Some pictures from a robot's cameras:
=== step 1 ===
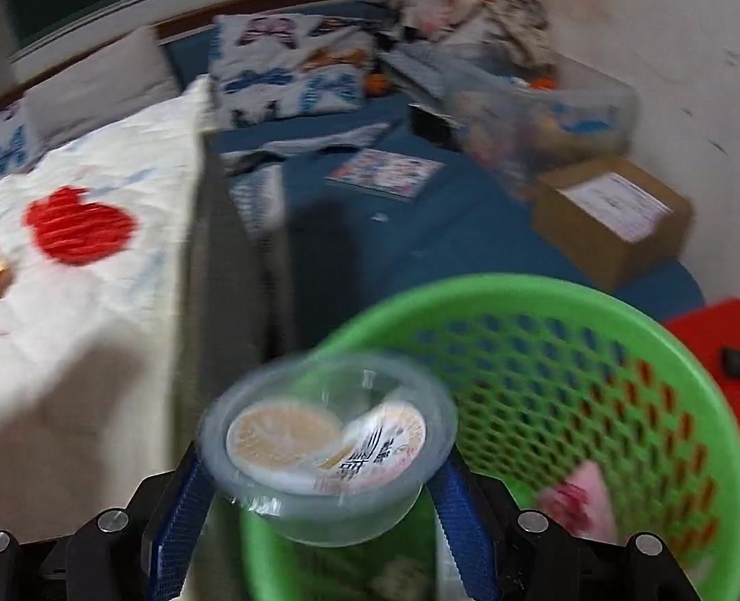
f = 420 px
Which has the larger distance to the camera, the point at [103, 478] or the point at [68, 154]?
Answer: point at [68, 154]
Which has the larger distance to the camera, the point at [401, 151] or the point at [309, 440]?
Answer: point at [401, 151]
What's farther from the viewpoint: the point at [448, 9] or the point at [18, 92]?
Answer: point at [18, 92]
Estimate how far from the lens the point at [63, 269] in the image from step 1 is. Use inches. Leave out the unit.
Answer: 10.3
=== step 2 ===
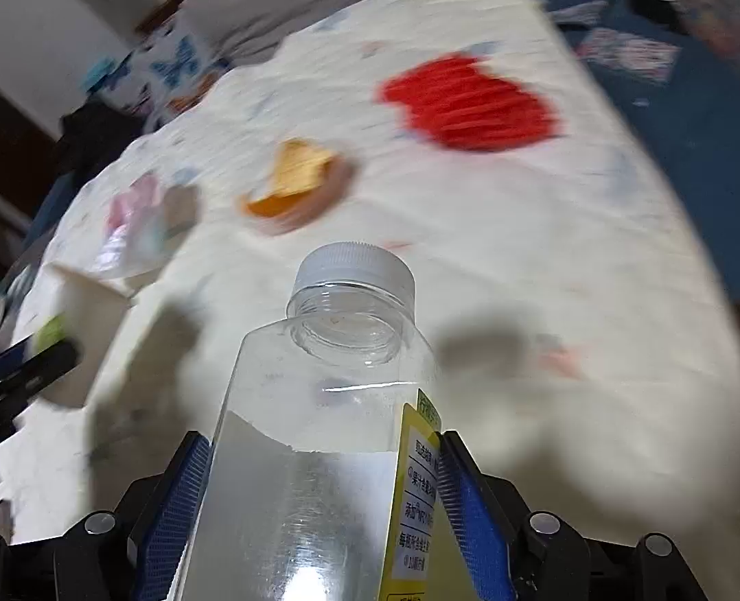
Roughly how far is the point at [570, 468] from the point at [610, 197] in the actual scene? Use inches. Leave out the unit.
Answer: 5.2
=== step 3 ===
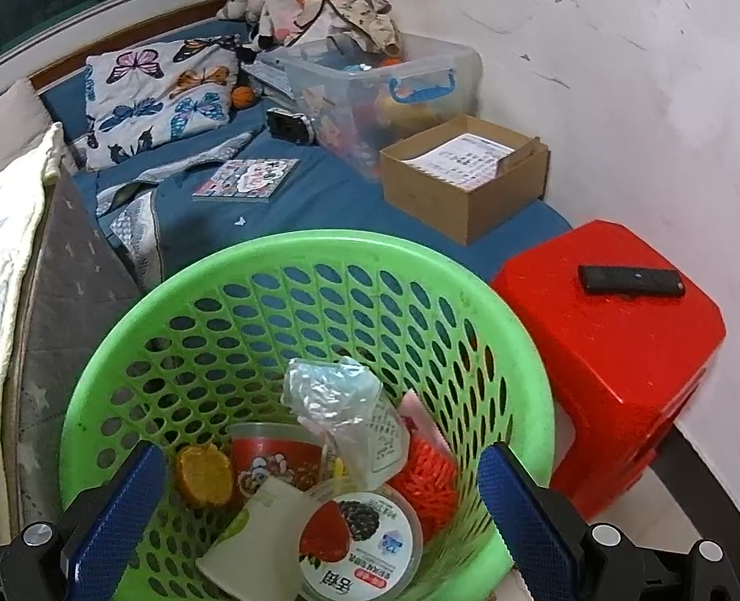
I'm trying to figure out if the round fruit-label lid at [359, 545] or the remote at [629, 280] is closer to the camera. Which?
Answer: round fruit-label lid
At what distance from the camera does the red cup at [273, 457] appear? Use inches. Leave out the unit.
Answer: 11.8
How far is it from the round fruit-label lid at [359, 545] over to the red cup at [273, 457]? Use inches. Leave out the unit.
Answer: 4.1
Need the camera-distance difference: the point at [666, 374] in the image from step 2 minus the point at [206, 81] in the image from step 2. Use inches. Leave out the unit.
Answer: -48.7
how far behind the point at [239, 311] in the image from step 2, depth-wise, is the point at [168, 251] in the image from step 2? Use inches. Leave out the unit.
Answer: 3.3
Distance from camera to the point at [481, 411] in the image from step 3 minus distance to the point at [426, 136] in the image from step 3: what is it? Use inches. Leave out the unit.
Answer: -21.3
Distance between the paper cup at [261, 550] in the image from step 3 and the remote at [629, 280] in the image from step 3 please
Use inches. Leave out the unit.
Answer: 19.4
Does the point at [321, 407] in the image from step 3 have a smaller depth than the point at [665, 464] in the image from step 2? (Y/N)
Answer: N
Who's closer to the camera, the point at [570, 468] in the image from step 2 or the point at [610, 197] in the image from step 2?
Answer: point at [570, 468] in the image from step 2
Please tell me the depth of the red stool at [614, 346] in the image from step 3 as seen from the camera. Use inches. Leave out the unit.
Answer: 16.3
